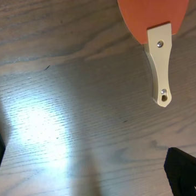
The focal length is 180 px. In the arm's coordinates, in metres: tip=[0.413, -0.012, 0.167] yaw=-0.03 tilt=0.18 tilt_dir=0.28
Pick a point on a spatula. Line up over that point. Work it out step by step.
Spatula: pixel (159, 60)
Spot straight below the gripper: (59, 76)
Error right in the picture ≈ 0.142 m
Error up in the picture ≈ 0.024 m
Picture right, in the arm's axes = (cos(yaw), sin(yaw)) = (cos(-0.03), sin(-0.03)) = (1.000, -0.030)
Picture up, in the arm's axes = (-sin(yaw), cos(yaw)) = (0.030, 1.000)
Move = error right * picture right + error up * picture up = 0.142 * (1.000, -0.030) + 0.024 * (0.030, 1.000) = (0.143, 0.020) m
Goal = tip + move = (0.413, -0.012) + (0.143, 0.020) = (0.556, 0.008) m
Length of the move = sqrt(0.143^2 + 0.020^2) = 0.144 m
Already lined up (within 0.02 m)? 0.144 >= 0.02, so no
